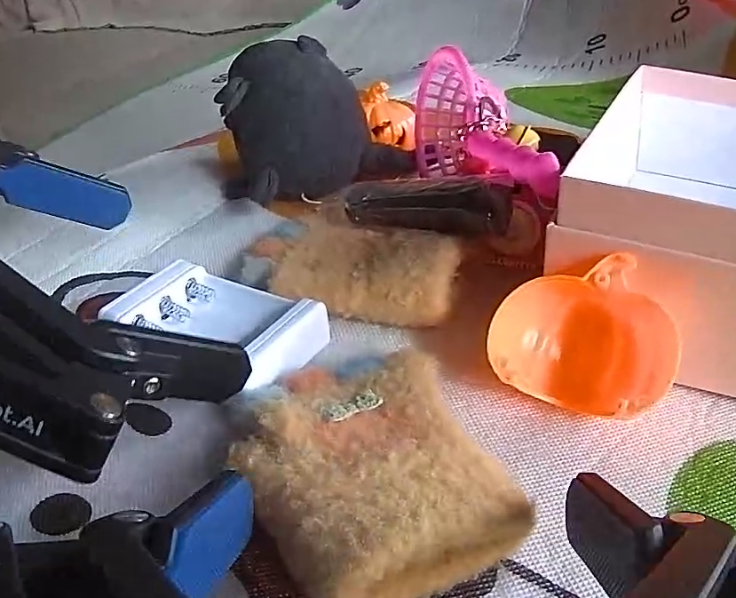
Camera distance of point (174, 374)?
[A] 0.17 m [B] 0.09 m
A
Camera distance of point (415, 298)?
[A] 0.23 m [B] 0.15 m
A
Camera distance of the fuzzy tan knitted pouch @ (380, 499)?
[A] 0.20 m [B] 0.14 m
B
